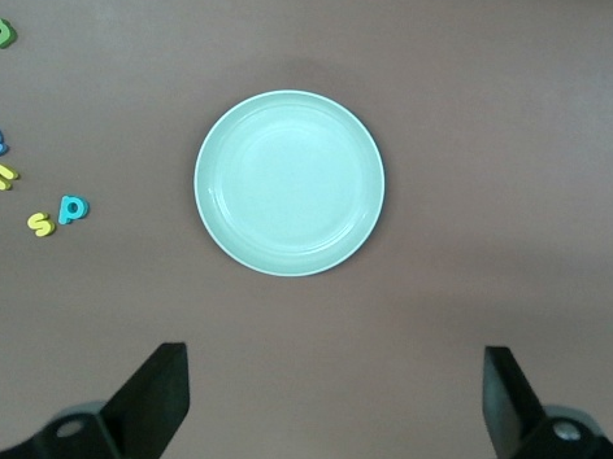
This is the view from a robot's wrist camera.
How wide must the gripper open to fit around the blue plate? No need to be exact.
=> 199mm
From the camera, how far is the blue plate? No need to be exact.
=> 549mm
